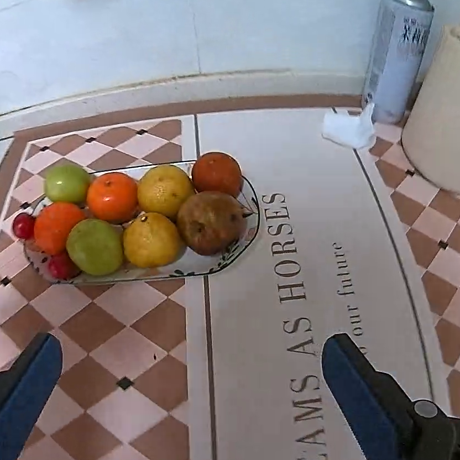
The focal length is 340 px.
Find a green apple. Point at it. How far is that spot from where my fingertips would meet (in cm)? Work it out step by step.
Where the fingertips would meet: at (194, 335), depth ≈ 12.9 cm
Green apple: at (93, 241), depth ≈ 32.2 cm
Forward = object depth − fingertip depth = 32.2 − 12.9 = 19.3 cm
Right of the fingertips ≈ -9.6 cm
Down from the fingertips ≈ -3.6 cm
Distance = √(forward² + right² + down²) = √(19.3² + (-9.6)² + (-3.6)²) = 21.9 cm
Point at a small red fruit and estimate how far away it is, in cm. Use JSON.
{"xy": [22, 226], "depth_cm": 35.9}
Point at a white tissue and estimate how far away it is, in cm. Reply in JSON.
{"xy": [348, 129], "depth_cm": 44.1}
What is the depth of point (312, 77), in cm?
48.1
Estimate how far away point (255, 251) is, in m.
0.36
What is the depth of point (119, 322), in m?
0.34
